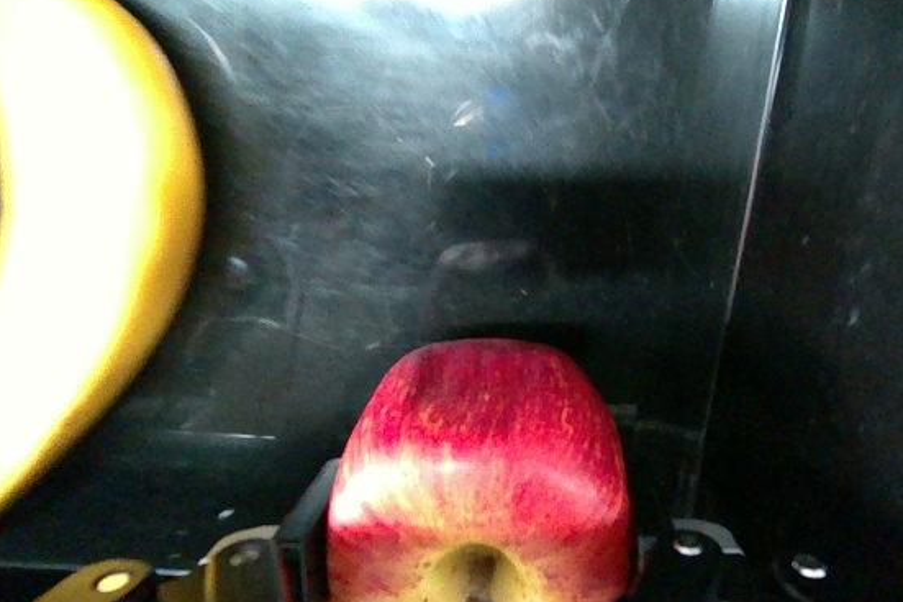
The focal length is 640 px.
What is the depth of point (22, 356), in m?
0.154
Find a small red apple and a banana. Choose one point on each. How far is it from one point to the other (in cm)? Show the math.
Small red apple: at (484, 453), depth ≈ 11.9 cm
Banana: at (81, 256), depth ≈ 15.0 cm
Difference in the image plane ≈ 10.5 cm
Depth difference = 15.0 - 11.9 = 3.1 cm
Distance = sqrt(difference in the image plane^2 + depth difference^2) = sqrt(10.5^2 + 3.1^2) = 10.9 cm
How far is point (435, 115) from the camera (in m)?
0.177
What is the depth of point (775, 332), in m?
0.165
